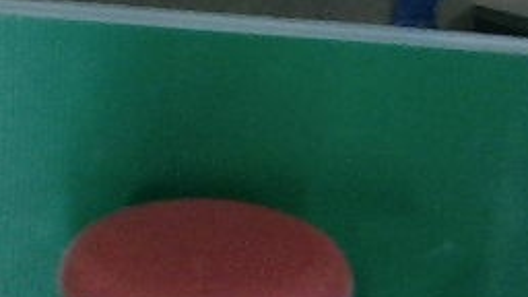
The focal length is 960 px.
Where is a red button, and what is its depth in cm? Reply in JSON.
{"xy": [196, 283], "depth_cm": 12.9}
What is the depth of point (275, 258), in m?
0.134
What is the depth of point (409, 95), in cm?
14.5
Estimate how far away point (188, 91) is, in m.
0.147
